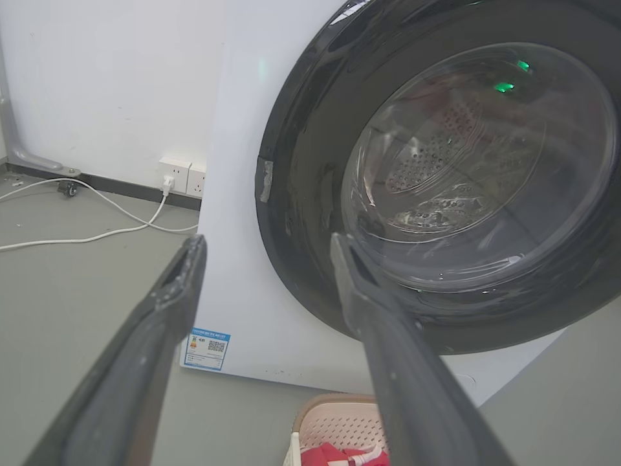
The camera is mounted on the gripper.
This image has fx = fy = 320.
Comparing the laundry basket seen at x=336, y=421 and the spot at pixel x=242, y=155, the more distant object is the laundry basket seen at x=336, y=421.
From the lens, the white washing machine seen at x=252, y=310 is about 19.3 in away.
The distance from the camera to the spot at pixel x=227, y=169 comes out to 13.9 in.
Going straight from the laundry basket seen at x=336, y=421 to the white washing machine seen at x=252, y=310 covers 8.6 in.
